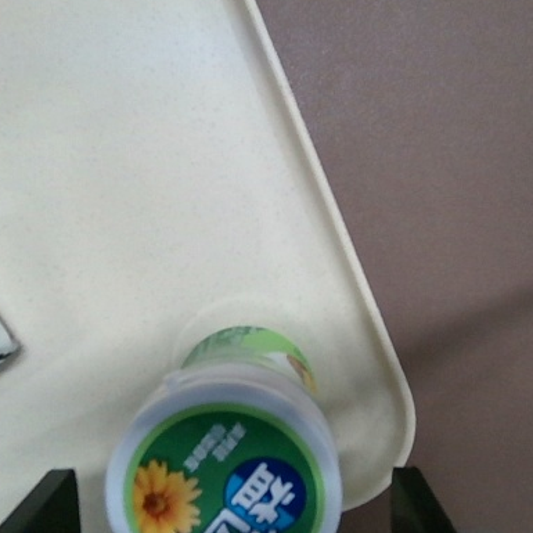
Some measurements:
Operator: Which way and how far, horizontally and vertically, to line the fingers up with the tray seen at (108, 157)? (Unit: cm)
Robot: 5.0 centimetres left / 9.6 centimetres up
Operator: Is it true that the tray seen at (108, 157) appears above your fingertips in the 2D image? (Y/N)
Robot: Y
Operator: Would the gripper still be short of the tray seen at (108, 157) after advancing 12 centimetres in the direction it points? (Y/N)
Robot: N
